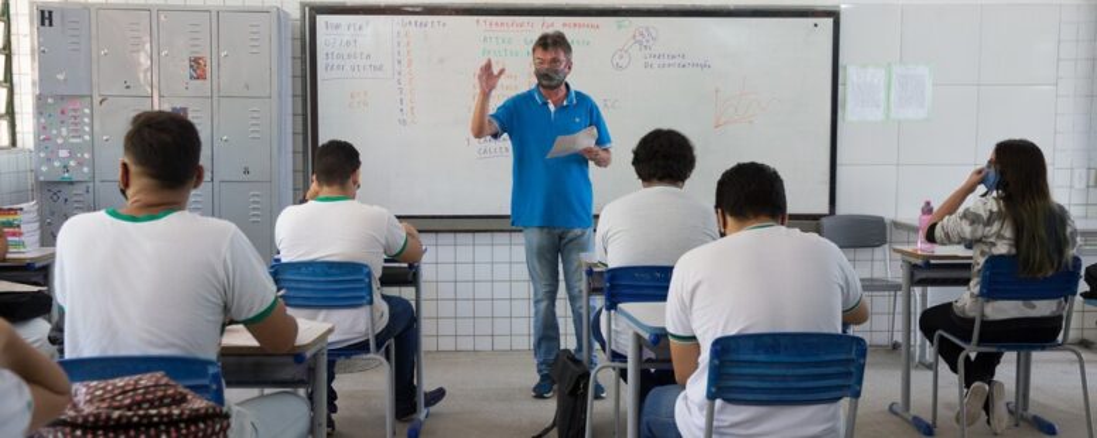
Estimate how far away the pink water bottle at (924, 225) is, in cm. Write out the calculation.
Edge pixels: (925, 200), (925, 251)
True size ~ 23.0 cm
Size in pixels = 251 - 200 = 51 px
Focal length ~ 1020 px
Distance from the camera = focal length * true size / size in pixels = 1020 * 23.0 / 51 = 460.0 cm
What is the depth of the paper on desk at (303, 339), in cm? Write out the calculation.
Edge pixels: (223, 334), (331, 332)
True size ~ 28.1 cm
Size in pixels = sqrt((331 - 223)**2 + (334 - 332)**2) = 108 px
Distance from the camera = focal length * true size / size in pixels = 1020 * 28.1 / 108 = 265.4 cm
